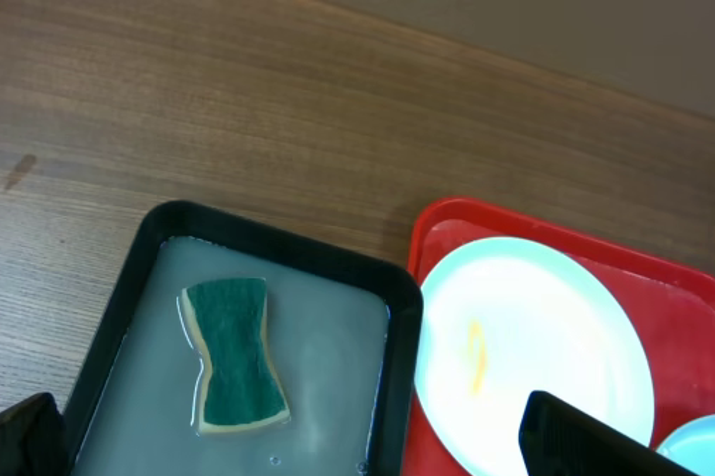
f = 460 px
**Question:** Relative to my gripper, is the red tray at (683, 308) on the left or the right?
**Answer:** Right.

**Question:** Would you say the green sponge at (240, 401) is left or right of the gripper?
**Answer:** Left.

**Question:** What's the forward offset of the red tray at (683, 308) from the fingertips along the tool axis?
**Answer:** Around 254 mm.

